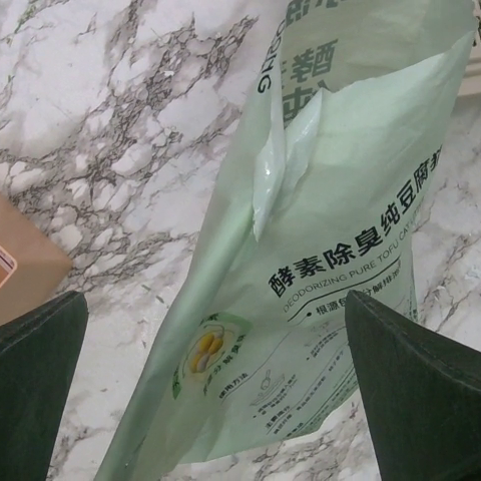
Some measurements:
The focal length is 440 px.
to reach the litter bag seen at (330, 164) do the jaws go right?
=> Yes
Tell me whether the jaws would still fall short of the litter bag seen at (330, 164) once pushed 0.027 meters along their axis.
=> Yes
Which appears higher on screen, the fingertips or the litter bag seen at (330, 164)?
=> The litter bag seen at (330, 164)
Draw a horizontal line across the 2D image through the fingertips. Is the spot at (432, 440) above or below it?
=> Below
